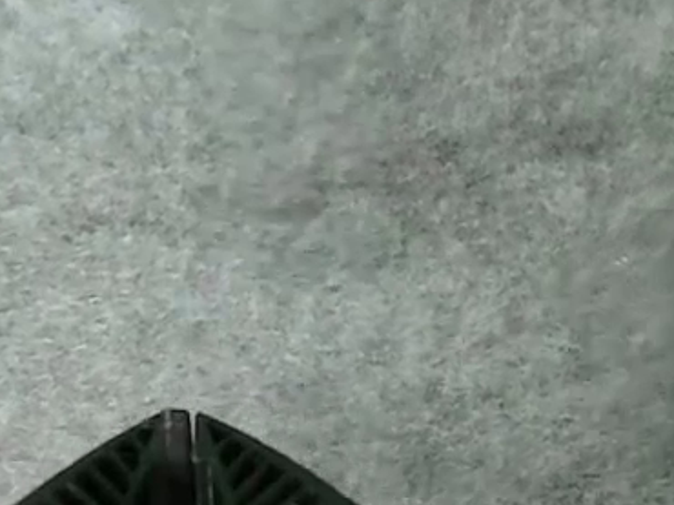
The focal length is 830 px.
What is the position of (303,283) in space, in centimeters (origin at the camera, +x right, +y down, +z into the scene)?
(-0.6, 0.6, 15.5)

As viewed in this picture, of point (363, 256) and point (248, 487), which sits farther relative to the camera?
point (363, 256)

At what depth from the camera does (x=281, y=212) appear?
0.15 m

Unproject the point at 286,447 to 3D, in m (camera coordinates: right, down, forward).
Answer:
(-0.010, 0.039, 0.163)

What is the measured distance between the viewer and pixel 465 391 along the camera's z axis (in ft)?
0.54

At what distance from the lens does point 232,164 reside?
147 mm

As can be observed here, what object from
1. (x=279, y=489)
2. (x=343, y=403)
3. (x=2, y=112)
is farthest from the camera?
(x=343, y=403)

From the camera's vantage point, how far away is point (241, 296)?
15.4 centimetres

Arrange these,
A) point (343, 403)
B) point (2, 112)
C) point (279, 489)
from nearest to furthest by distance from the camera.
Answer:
1. point (279, 489)
2. point (2, 112)
3. point (343, 403)

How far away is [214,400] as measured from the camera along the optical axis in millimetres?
158

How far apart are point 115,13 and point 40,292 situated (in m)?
0.05

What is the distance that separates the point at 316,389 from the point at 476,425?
33mm

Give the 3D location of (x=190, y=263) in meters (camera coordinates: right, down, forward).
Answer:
(-0.027, 0.002, 0.151)

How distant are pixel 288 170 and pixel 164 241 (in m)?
0.03

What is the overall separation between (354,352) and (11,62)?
0.08 meters

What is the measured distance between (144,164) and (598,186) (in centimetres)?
8.1

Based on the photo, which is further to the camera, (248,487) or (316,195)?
(316,195)

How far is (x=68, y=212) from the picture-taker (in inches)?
5.74

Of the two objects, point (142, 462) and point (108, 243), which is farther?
point (108, 243)

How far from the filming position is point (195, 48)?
14.2cm

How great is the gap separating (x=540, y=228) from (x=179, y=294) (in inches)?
2.64

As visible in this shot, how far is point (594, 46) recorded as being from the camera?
151 mm

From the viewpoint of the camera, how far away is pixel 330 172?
0.493 ft
